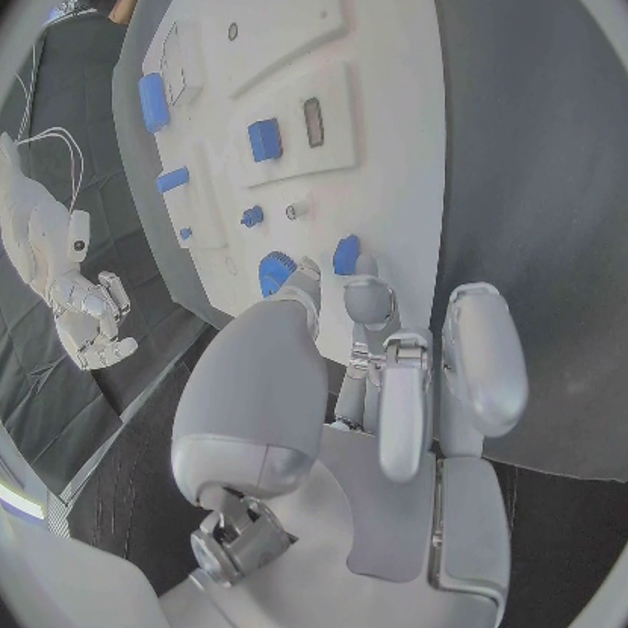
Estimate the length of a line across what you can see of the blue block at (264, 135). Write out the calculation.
Actual span ≈ 2.2 cm
Endpoints: (262, 121), (268, 159)
Span in the image = √((268 - 262)² + (159 - 121)²) = 38 px
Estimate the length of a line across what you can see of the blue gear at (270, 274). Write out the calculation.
Actual span ≈ 4.2 cm
Endpoints: (260, 287), (286, 255)
Span in the image = √((286 - 260)² + (287 - 255)²) = 41 px
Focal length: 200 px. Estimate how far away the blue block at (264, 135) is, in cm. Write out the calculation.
Distance from the camera = focal length × actual span / span in the image = 200 × 2.2 / 38 = 11.6 cm
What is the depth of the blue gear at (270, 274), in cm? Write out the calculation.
Distance from the camera = focal length × actual span / span in the image = 200 × 4.2 / 41 = 20.5 cm
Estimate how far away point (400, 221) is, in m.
0.12
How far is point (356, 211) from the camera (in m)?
0.14
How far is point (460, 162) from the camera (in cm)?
8.9
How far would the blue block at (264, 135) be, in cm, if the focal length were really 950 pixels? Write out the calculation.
Distance from the camera = focal length × actual span / span in the image = 950 × 2.2 / 38 = 55.0 cm
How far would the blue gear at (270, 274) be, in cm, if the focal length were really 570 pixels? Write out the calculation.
Distance from the camera = focal length × actual span / span in the image = 570 × 4.2 / 41 = 58.4 cm
